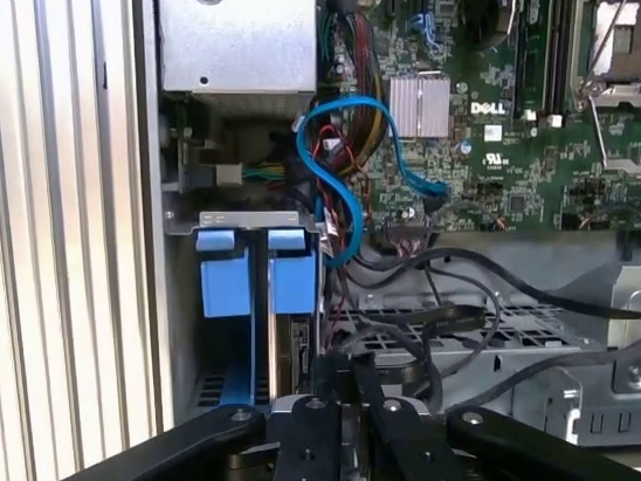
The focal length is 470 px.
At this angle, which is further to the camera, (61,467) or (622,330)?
(61,467)

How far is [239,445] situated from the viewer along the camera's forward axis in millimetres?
97

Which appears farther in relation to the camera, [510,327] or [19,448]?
[19,448]

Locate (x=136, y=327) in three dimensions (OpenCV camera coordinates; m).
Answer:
(-0.146, 0.068, 0.361)

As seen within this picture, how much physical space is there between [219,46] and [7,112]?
23.5 centimetres

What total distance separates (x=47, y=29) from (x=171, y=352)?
10.40 inches

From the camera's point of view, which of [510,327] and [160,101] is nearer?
[160,101]

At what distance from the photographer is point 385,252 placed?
1.177 ft

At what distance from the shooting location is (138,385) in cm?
36.9

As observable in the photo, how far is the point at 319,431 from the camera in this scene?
94 millimetres

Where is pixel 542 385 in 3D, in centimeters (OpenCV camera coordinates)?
(12.5, 8.2, 26.6)

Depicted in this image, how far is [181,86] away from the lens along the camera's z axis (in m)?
0.18

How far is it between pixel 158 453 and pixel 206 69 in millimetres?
145

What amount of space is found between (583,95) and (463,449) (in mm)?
336

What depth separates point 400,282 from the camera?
37.5 centimetres

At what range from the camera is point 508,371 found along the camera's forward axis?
29.4 cm

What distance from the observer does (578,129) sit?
0.36m
